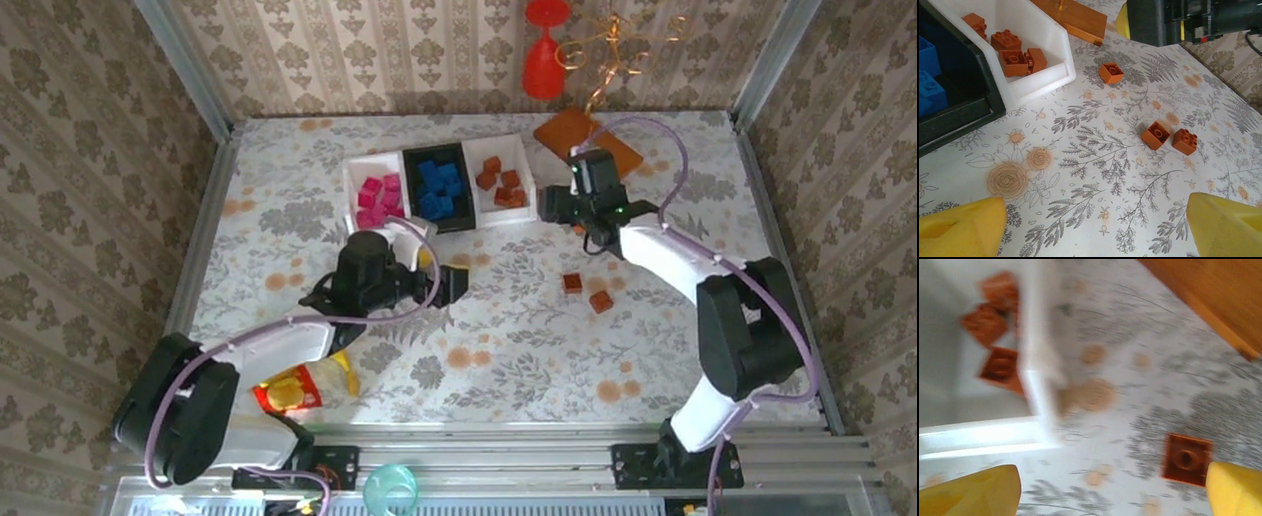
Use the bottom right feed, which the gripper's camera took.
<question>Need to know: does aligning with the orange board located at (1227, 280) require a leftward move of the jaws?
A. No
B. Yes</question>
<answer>A.</answer>
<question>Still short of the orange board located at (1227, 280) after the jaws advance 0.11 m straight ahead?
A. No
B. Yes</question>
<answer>B.</answer>
